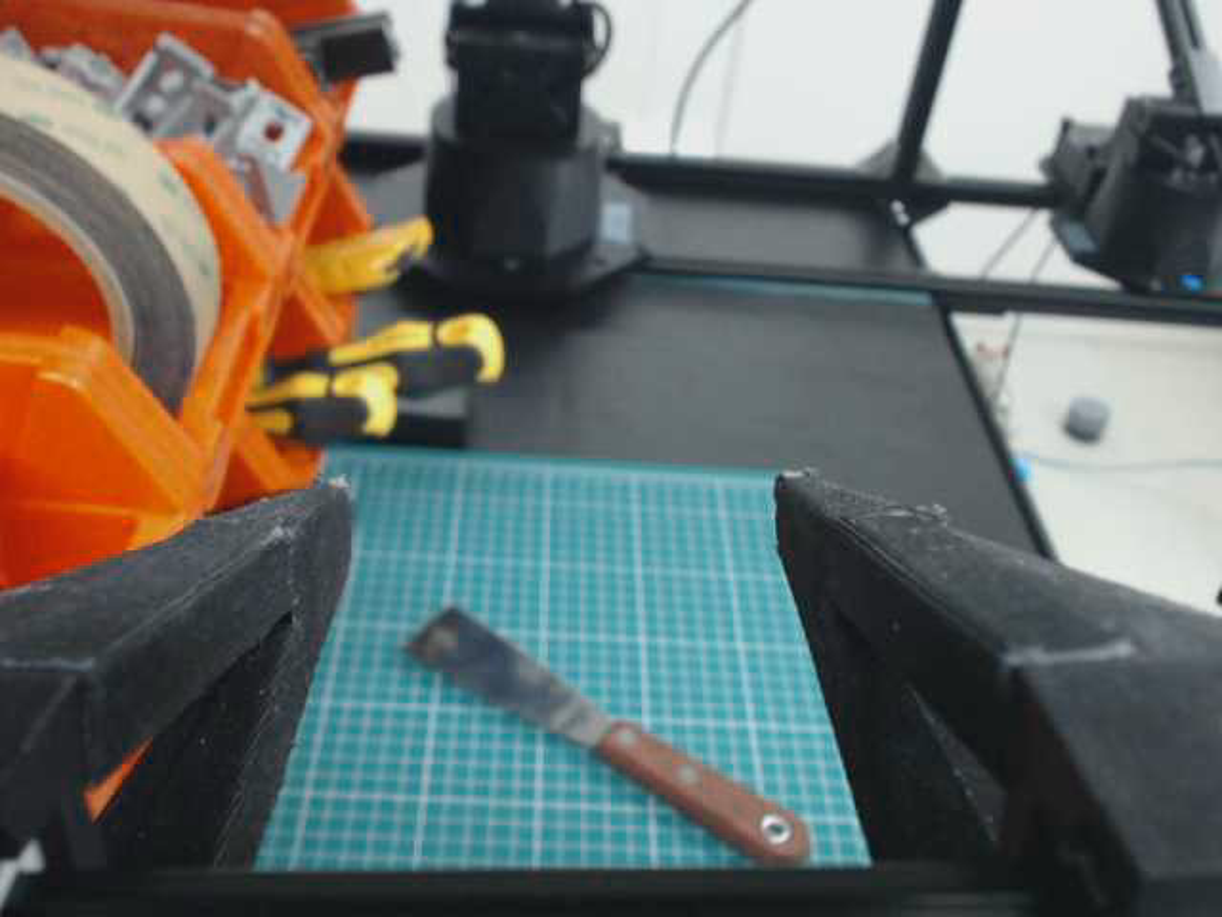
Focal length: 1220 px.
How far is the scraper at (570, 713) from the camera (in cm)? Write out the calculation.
True span ~ 21.8 cm
Edge pixels: (424, 626), (809, 857)
Span in the image = sqrt((809 - 424)**2 + (857 - 626)**2) = 449 px
Distance from the camera = focal length * true span / span in the image = 1220 * 21.8 / 449 = 59.2 cm
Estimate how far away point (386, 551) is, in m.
0.66
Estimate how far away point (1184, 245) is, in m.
1.04
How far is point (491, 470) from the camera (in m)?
0.73
